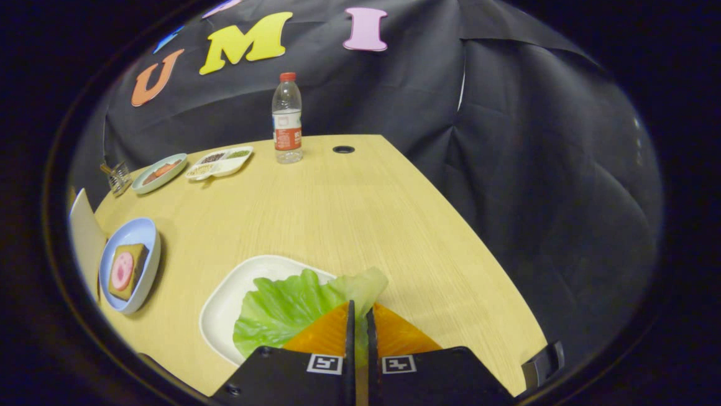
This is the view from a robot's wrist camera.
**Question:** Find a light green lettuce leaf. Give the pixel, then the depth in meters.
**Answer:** (283, 306), 0.135 meters

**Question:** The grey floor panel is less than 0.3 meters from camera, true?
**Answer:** No grey floor panel visible

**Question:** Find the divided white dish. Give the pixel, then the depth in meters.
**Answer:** (220, 162), 0.402 meters

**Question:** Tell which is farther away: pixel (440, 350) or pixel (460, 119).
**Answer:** pixel (460, 119)

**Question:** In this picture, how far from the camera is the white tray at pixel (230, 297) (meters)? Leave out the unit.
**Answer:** 0.149

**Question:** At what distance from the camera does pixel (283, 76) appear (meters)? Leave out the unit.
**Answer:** 0.304

